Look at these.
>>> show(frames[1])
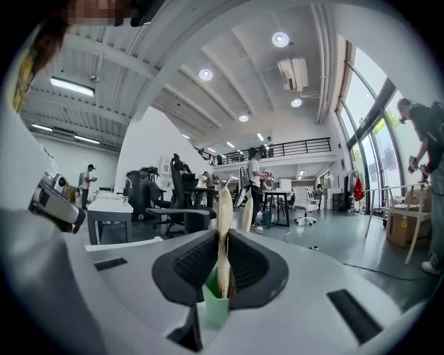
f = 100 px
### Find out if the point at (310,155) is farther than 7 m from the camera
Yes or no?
no

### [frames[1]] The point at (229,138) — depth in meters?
I'd estimate 7.74 m.

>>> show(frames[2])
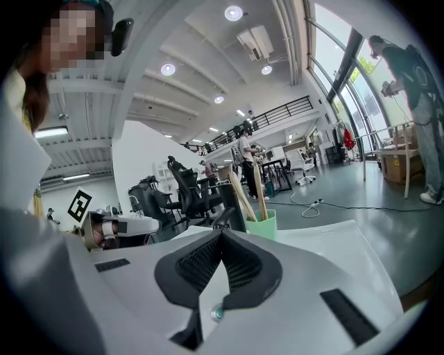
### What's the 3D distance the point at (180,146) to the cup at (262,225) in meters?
That's roughly 4.93 m.

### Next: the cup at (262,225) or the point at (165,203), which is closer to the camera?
The cup at (262,225) is in front.

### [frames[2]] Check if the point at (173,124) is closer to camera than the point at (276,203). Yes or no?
no

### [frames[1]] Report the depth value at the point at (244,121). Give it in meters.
I'd say 6.99 m.

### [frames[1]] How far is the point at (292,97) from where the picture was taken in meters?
Roughly 4.16 m from the viewpoint.

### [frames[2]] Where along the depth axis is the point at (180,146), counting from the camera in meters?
Estimated at 4.44 m.

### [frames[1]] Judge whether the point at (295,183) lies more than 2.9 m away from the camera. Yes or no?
yes

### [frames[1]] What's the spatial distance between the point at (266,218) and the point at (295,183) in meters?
Roughly 6.75 m.

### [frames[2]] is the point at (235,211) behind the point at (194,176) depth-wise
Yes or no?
no

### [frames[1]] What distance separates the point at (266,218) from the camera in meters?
It's roughly 1.95 m from the lens.

